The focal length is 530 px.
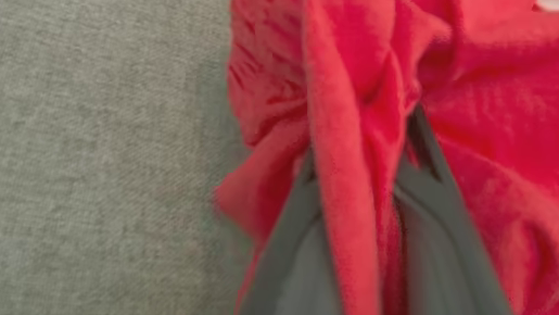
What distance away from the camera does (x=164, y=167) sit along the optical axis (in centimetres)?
12.7

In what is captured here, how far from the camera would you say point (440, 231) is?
0.241 feet

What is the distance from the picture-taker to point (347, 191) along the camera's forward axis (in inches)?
2.98

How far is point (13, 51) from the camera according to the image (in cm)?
12.1

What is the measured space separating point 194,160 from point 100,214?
0.024 metres

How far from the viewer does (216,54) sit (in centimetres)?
14.4

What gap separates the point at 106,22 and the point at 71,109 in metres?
0.025

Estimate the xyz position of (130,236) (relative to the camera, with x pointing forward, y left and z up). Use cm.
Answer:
(11.9, 3.0, -1.6)

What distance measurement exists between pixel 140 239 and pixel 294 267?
0.190ft

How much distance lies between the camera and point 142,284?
0.117 m

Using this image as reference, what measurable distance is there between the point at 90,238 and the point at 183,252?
0.019 meters

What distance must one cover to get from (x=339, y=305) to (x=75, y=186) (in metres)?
0.068

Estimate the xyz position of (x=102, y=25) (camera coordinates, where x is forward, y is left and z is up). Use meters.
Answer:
(0.133, 0.043, 0.032)

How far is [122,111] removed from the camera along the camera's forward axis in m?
0.128

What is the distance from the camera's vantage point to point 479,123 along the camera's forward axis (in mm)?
102

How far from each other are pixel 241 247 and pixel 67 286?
36 mm

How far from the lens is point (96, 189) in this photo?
0.119 meters

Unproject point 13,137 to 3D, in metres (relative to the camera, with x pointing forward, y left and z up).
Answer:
(0.116, 0.053, 0.005)
